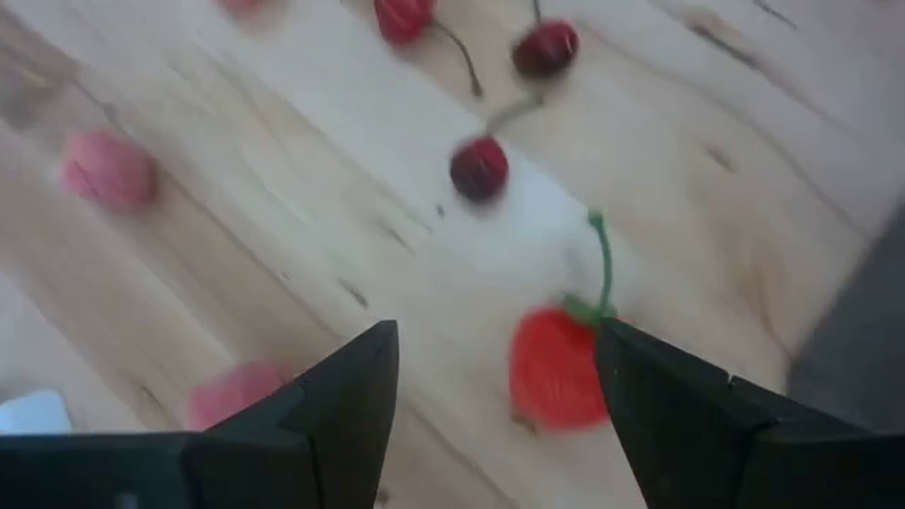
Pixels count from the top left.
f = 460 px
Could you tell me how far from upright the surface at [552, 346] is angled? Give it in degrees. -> 78 deg
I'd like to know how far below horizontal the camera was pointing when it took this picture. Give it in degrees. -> 82 deg
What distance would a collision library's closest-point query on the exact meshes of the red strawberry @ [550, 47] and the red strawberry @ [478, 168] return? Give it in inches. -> 1.2 inches
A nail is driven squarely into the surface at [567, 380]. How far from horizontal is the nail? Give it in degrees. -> 76 deg
